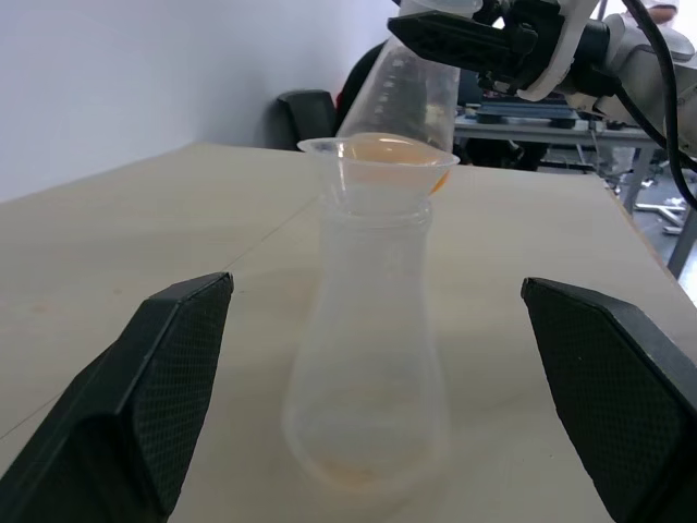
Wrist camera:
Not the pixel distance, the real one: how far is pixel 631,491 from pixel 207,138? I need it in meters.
approximately 0.911 metres
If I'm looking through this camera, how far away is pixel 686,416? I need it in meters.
approximately 0.056 metres
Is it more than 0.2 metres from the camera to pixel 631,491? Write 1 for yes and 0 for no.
0
